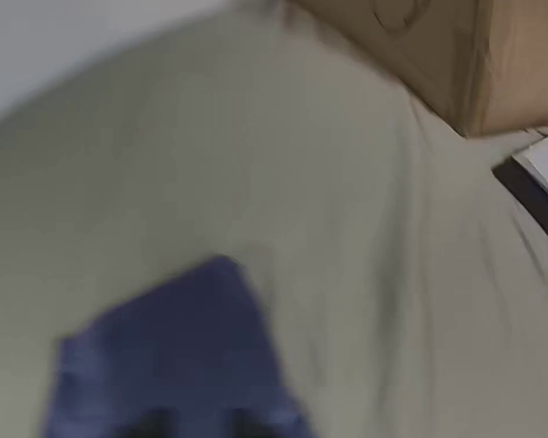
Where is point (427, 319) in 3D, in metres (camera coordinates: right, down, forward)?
(0.103, 0.060, 0.197)

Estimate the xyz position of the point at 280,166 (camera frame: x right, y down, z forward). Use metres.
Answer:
(0.006, -0.046, 0.292)

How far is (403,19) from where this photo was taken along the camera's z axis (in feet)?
1.080

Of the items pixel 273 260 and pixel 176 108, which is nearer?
pixel 273 260

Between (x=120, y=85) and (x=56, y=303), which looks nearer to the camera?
(x=56, y=303)

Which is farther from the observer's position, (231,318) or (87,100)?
(87,100)

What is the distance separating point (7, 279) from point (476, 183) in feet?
1.520

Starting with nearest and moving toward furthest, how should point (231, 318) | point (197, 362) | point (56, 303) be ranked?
point (197, 362)
point (231, 318)
point (56, 303)

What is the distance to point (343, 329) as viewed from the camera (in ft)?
0.653

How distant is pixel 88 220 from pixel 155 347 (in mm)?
170

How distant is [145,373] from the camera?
0.571 feet

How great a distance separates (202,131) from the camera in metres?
0.340

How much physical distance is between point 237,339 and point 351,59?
36.9cm

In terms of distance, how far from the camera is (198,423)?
15.4 cm

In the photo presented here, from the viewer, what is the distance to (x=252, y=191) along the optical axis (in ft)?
0.910

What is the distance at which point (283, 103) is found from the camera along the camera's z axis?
1.152ft

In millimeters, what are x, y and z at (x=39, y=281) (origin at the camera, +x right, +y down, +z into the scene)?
(-220, 53, 251)

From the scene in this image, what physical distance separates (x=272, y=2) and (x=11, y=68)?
23.67 inches

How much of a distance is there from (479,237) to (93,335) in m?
0.307

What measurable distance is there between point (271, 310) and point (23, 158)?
0.461 m

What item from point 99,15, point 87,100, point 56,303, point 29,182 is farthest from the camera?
point 99,15

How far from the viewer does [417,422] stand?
160 millimetres

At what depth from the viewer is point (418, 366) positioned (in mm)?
180
